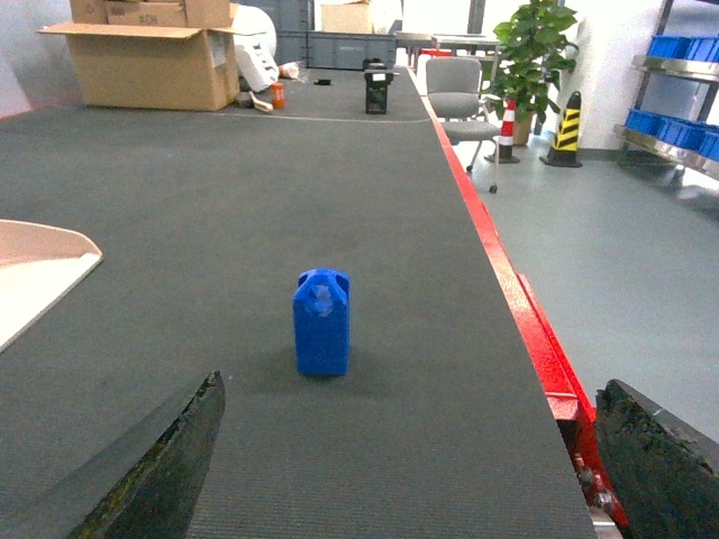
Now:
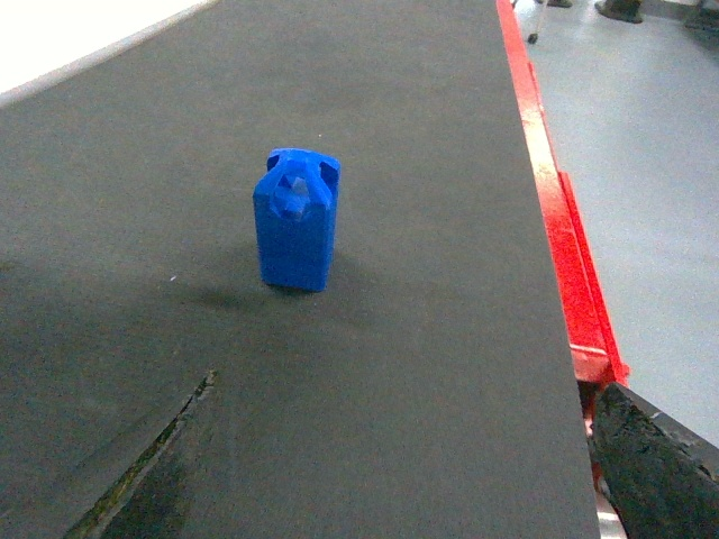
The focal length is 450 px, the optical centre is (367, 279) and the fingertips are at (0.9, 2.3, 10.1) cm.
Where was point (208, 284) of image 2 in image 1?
[258, 379]
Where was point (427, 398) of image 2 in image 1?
[436, 441]
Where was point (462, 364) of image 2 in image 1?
[460, 414]
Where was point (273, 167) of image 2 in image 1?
[304, 282]
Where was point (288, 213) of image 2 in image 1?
[317, 313]
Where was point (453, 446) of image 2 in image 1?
[462, 473]
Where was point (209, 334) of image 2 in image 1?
[262, 412]
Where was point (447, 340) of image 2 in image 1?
[447, 399]
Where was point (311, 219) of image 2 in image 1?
[334, 314]
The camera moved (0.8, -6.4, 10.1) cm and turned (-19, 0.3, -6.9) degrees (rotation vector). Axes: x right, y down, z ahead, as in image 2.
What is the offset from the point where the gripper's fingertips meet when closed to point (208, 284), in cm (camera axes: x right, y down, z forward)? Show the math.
In image 1: (258, 379)
Lens distortion: small
With the camera's turn undone = (258, 379) rotated by (19, -0.3, 6.9) degrees = (255, 215)
Shift in y = 215 − 284 = -69 px
Pixels from centre = 215 − 279 = -64 px
Depth = (focal length × move down − pixels from centre × move ahead) ÷ shift = (450 × (-6.4) − (-64) × 10.1) ÷ (-69) = (-2880 − (-646.4)) ÷ (-69) = -2233.6 ÷ (-69) = 32.4 cm
Right of the camera = (x − centre x) × depth ÷ focal length = (208 − 367) × 32.4 ÷ 450 = -11.4 cm
Down from the camera = (y − centre y) × depth ÷ focal length = (284 − 279) × 32.4 ÷ 450 = 0.4 cm
Offset = (right, down, depth) − fingertips = (-11.4, 0.4, 32.4) − (0.9, 2.3, 10.1) = (-12.3, -1.9, 22.3) cm
Between the fingers? no
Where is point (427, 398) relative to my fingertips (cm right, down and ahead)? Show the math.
In image 1: (436, 441)
Lens distortion: small
With the camera's turn undone = (436, 441) rotated by (19, -0.3, 6.9) degrees = (419, 292)
Shift in y = 292 − 398 = -106 px
Pixels from centre = 292 − 279 = 13 px
Depth = (focal length × move down − pixels from centre × move ahead) ÷ shift = (450 × (-6.4) − 13 × 10.1) ÷ (-106) = (-2880 − 131.3) ÷ (-106) = -3011.3 ÷ (-106) = 28.4 cm
Right of the camera = (x − centre x) × depth ÷ focal length = (427 − 367) × 28.4 ÷ 450 = 3.8 cm
Down from the camera = (y − centre y) × depth ÷ focal length = (398 − 279) × 28.4 ÷ 450 = 7.5 cm
Offset = (right, down, depth) − fingertips = (3.8, 7.5, 28.4) − (0.9, 2.3, 10.1) = (2.9, 5.2, 18.3) cm
Between the fingers? no
